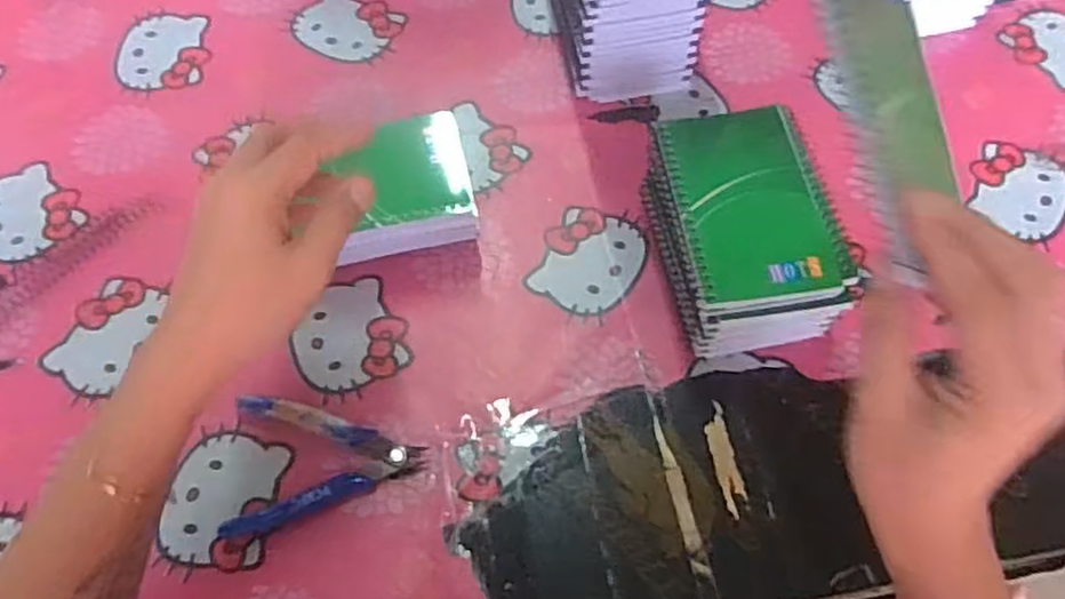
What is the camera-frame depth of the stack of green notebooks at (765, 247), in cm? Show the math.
Edges: (711, 115), (784, 344)
Physical span parallel to the image plane ≈ 15.1 cm
Apparent span = √((784 - 711)² + (344 - 115)²) = 240 px
Focal length ≈ 780 px
Depth = focal length · physical span / apparent span = 780 · 15.1 / 240 = 49.1 cm
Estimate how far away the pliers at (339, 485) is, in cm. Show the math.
Edges: (218, 538), (425, 447)
Physical span parallel to the image plane ≈ 13.4 cm
Apparent span = √((425 - 218)² + (538 - 447)²) = 226 px
Depth = focal length · physical span / apparent span = 780 · 13.4 / 226 = 46.2 cm
